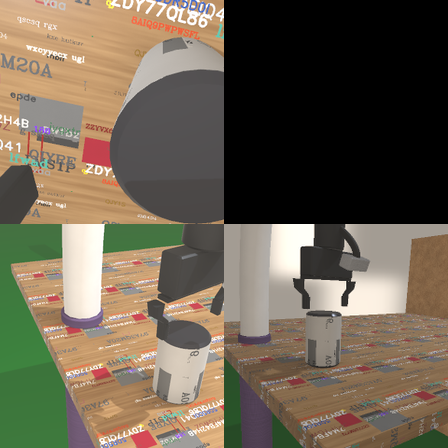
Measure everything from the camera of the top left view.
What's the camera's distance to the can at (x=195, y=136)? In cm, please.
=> I'd say 9.2 cm.
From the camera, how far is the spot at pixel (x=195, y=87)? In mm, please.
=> 84 mm.
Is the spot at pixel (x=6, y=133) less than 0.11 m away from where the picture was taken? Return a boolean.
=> False
